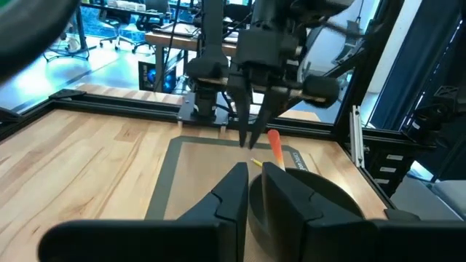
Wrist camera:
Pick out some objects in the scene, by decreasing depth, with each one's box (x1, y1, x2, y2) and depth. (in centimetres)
1. black office chair: [99, 10, 135, 50], 394.8 cm
2. gray baking mat: [146, 136, 307, 220], 45.3 cm
3. wooden desk: [0, 85, 386, 262], 40.6 cm

